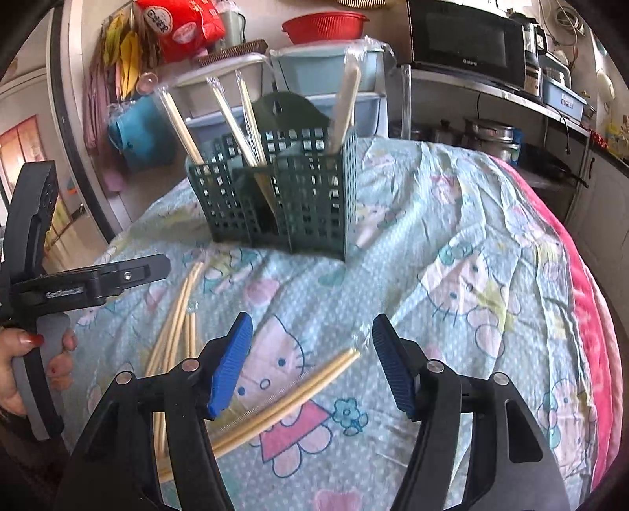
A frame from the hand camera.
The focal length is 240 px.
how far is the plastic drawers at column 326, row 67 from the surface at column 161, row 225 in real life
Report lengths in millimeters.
610 millimeters
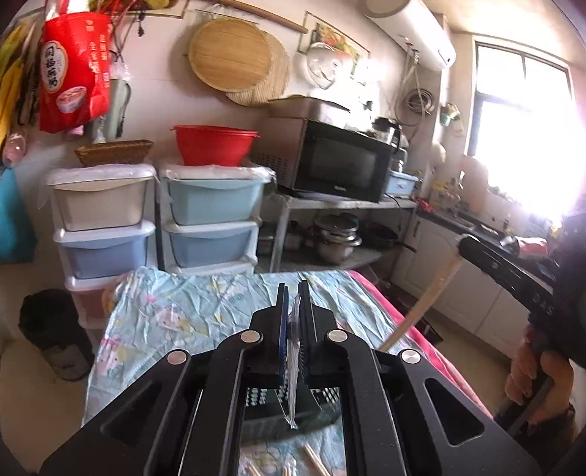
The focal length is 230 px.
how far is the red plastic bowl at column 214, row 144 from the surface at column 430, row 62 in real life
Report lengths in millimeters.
1817 millimeters
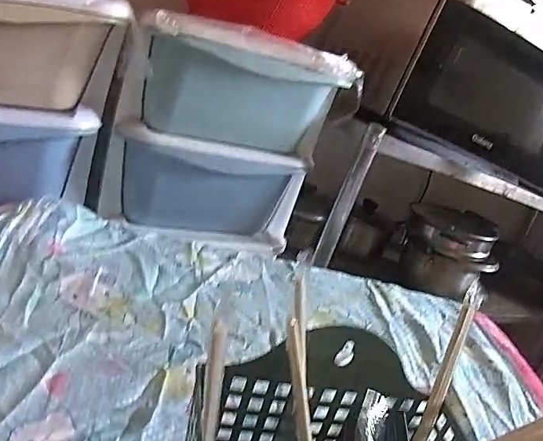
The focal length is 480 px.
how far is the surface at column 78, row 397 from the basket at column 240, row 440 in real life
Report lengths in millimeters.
156 millimeters
